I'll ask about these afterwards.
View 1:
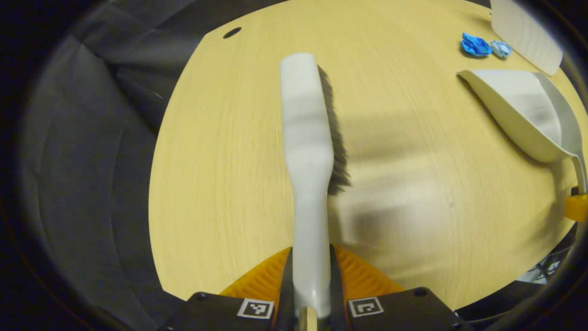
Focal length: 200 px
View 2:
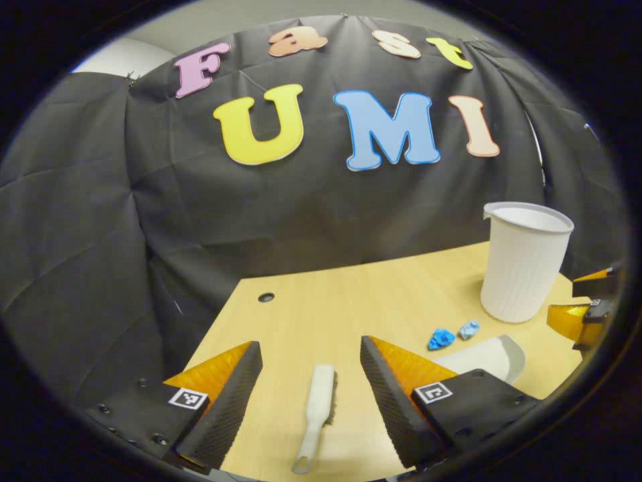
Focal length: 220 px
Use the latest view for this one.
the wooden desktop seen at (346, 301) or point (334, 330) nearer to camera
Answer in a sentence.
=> Checking the wooden desktop seen at (346, 301) against point (334, 330), the one with less depth is point (334, 330).
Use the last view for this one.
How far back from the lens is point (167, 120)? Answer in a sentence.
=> As far as I can tell, point (167, 120) is 50.5 centimetres from the camera.
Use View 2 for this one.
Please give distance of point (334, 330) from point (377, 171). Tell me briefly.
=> The estimated distance from point (377, 171) to point (334, 330) is 51.9 centimetres.
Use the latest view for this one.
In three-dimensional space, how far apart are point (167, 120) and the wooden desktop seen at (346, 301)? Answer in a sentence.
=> A straight line from point (167, 120) to the wooden desktop seen at (346, 301) would be 92.0 centimetres long.
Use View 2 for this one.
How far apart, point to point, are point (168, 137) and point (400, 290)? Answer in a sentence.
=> Measured in 3D, the distance from point (168, 137) to point (400, 290) is 94.6 centimetres.
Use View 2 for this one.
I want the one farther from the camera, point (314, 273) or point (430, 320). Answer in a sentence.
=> Comparing point (314, 273) with point (430, 320), the object at greater depth is point (314, 273).
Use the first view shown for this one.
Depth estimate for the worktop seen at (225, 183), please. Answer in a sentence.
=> The distance between the lens and the worktop seen at (225, 183) is 21.3 centimetres.
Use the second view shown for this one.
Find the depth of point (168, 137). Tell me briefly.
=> The z-distance from the camera to point (168, 137) is 52.9 centimetres.
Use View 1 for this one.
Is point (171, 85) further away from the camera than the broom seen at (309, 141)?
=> yes
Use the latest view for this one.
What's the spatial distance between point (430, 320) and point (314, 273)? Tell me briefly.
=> The estimated distance from point (314, 273) to point (430, 320) is 42.1 centimetres.
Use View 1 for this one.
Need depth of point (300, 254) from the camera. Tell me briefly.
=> The depth of point (300, 254) is 10.8 centimetres.
